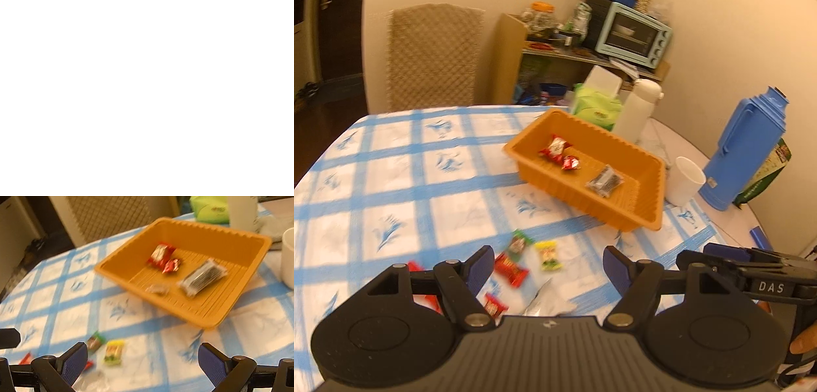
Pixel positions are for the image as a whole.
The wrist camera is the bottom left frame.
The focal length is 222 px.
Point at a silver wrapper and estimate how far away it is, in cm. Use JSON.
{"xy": [96, 387], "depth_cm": 29.6}
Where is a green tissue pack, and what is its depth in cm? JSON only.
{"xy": [209, 205], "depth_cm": 50.2}
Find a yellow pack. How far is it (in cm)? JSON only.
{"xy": [114, 351], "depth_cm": 33.3}
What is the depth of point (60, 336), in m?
0.41
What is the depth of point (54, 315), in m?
0.46
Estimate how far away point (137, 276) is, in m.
0.47
